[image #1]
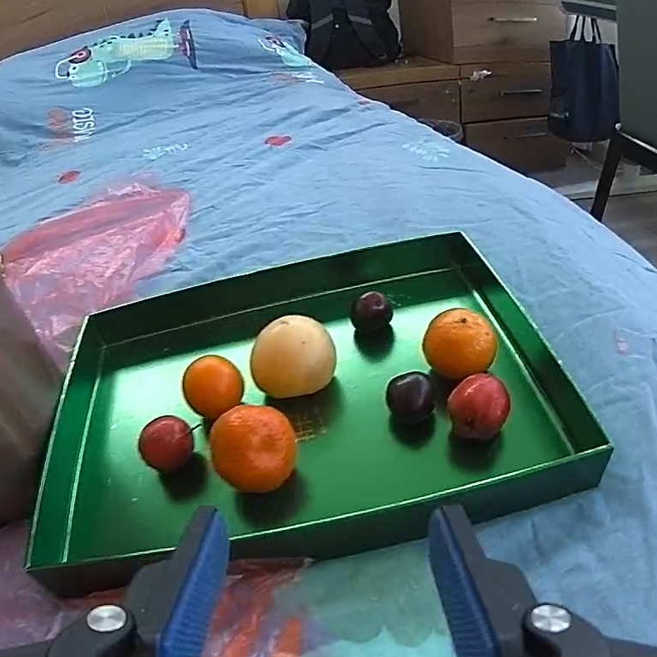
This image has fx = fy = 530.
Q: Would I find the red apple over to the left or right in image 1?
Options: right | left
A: right
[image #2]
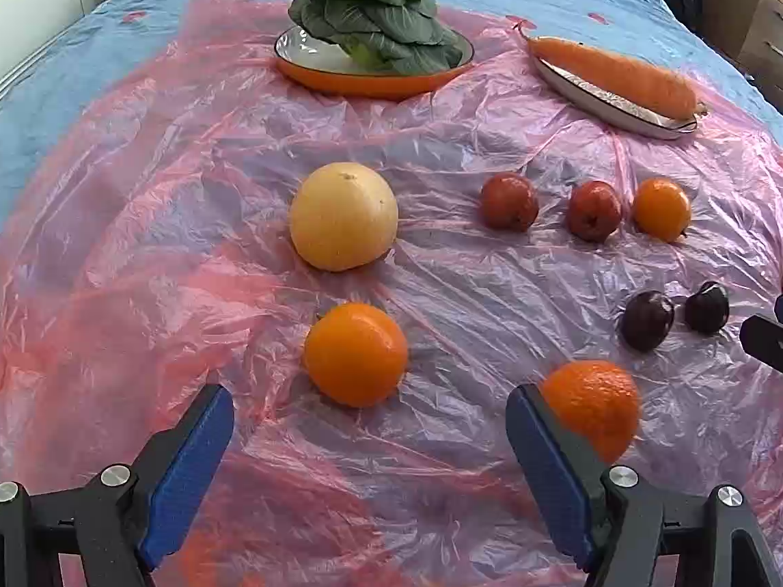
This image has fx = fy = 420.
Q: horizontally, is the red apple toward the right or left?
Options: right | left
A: right
